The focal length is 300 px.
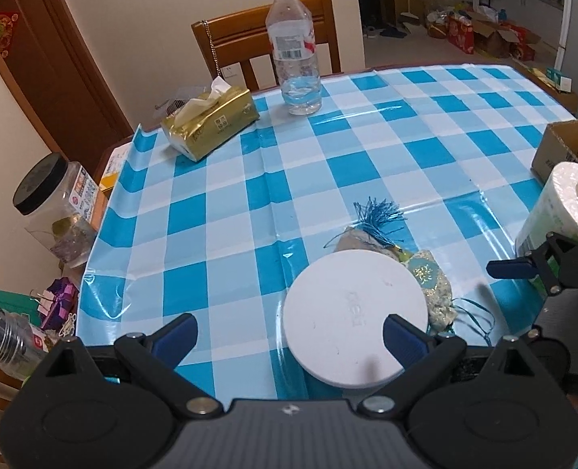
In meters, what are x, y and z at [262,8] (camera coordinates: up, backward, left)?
(0.633, -0.661, 0.075)

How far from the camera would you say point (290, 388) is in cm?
23.0

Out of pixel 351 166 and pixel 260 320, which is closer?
pixel 260 320

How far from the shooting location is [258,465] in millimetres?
41

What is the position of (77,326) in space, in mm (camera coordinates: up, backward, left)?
(-92, -243, 218)

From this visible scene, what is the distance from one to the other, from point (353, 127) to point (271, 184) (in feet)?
0.52

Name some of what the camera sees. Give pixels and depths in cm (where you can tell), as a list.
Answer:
- cardboard box [564, 149]
- white-lidded jar [356, 318]: 18.7 cm
- toilet roll [568, 213]

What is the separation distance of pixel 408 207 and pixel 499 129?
9.96 inches

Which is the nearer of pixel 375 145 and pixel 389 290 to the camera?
pixel 389 290

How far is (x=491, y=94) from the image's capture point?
0.44 metres

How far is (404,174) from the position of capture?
13.69 inches

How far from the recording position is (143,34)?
142.9cm

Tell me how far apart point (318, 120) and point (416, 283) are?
1.093ft

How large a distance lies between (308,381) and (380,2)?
165.39 inches

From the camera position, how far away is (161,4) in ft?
4.27

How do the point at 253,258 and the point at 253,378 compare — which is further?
the point at 253,258

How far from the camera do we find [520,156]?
1.094 feet

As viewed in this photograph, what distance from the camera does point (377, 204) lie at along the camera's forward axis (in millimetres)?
326
